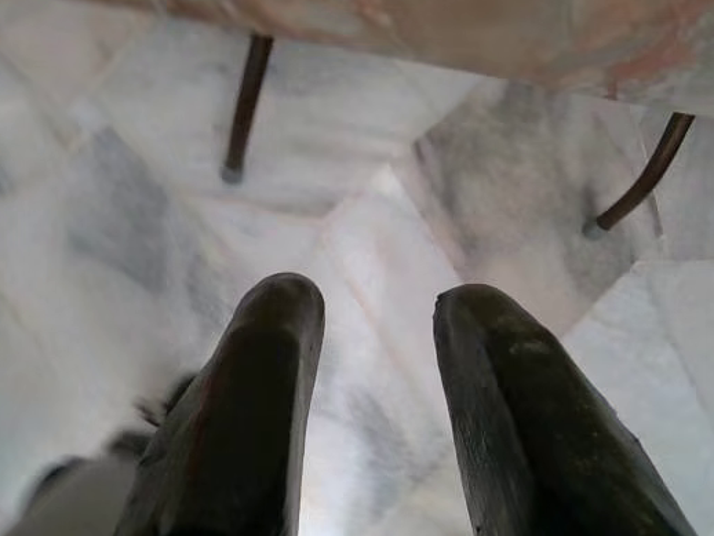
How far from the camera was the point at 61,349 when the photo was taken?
0.608 meters

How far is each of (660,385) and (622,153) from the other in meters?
0.320

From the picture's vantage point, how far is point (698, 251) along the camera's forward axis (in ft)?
2.587

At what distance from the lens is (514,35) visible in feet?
1.275

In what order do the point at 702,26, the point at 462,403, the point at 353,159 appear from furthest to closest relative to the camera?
the point at 353,159
the point at 702,26
the point at 462,403

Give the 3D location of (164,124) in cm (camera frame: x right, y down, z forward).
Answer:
(-22.7, -16.9, 64.9)

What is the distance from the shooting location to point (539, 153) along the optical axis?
0.745 m

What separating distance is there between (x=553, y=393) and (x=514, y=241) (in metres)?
0.689

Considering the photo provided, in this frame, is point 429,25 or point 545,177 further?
point 545,177

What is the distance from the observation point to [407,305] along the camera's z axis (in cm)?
69.3

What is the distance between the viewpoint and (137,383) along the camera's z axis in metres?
0.621

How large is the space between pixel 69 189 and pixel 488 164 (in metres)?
0.511

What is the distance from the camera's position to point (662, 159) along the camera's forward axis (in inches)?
24.56

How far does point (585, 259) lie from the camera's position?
0.748 meters

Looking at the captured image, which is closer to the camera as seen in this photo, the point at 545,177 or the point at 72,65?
the point at 72,65

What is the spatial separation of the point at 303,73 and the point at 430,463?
50.5cm

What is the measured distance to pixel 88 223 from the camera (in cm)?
62.5

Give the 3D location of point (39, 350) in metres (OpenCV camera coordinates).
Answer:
(-0.352, 0.091, 0.604)

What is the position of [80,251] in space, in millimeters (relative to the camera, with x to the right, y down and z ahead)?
(-313, -19, 621)

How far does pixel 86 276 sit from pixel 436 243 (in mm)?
417

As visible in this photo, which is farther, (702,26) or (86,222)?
(86,222)

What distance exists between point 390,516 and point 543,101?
56.9 cm

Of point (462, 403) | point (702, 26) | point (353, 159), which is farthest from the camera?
point (353, 159)
